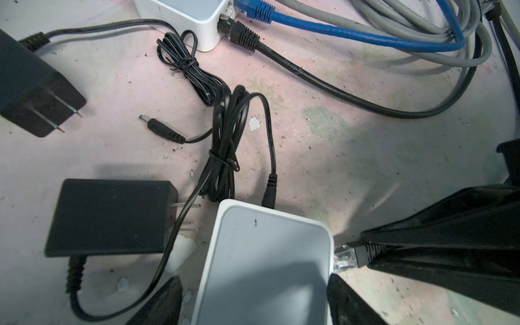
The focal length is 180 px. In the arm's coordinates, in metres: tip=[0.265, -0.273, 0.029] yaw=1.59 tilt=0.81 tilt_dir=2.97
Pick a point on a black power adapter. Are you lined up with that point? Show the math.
Black power adapter: at (40, 99)
Spot straight below the gripper: (251, 283)
Error right in the picture ≈ -0.121 m
Error up in the picture ≈ 0.091 m
Picture right, in the arm's axes = (cos(yaw), sin(yaw)) = (cos(1.59), sin(1.59)) = (-0.019, 1.000)
Picture up, in the arm's axes = (-sin(yaw), cos(yaw)) = (-1.000, -0.019)
Move = error right * picture right + error up * picture up = -0.121 * (-0.019, 1.000) + 0.091 * (-1.000, -0.019) = (-0.089, -0.123) m
New position = tip + move = (0.265, -0.273) + (-0.089, -0.123) = (0.176, -0.396) m
Distance to move = sqrt((-0.089)^2 + (-0.123)^2) = 0.152 m
Lined up (within 0.02 m)? 0.152 >= 0.02, so no
